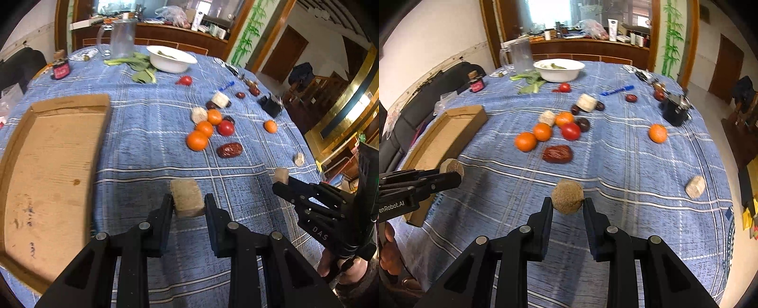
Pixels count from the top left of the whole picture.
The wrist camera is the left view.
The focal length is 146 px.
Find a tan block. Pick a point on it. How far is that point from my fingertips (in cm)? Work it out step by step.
Where the fingertips would meet: at (188, 197), depth: about 13.1 cm
Tan block: at (187, 198), depth: about 10.5 cm
Forward = object depth - fingertip depth = 10.5 - 13.1 = -2.6 cm
Right of the fingertips: about -0.1 cm
Down from the fingertips: about -0.6 cm
Total distance = sqrt(forward^2 + right^2 + down^2) = sqrt((-2.6)^2 + (-0.1)^2 + (-0.6)^2) = 2.7 cm
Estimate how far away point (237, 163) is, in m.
0.25
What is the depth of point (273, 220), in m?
0.20
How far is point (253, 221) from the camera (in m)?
0.19
